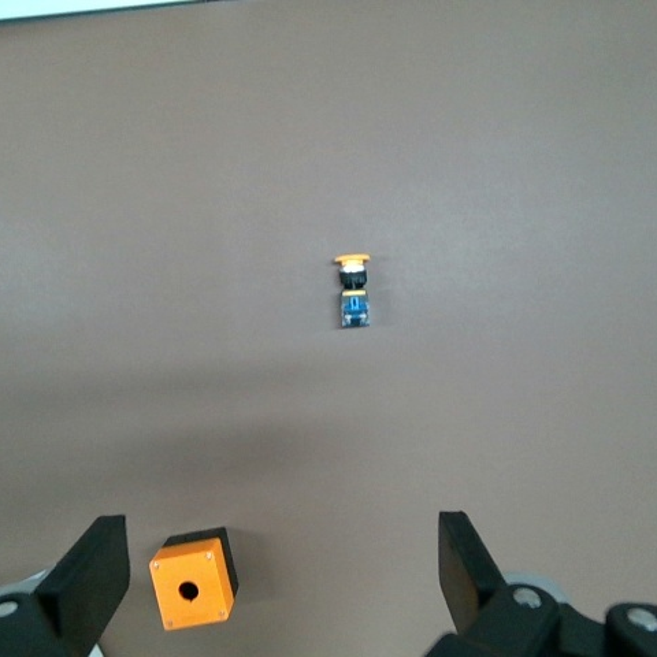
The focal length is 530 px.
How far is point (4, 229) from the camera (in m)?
0.614
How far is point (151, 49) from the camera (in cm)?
59.2
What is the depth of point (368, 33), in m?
0.577
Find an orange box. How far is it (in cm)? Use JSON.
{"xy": [195, 578], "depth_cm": 56.5}
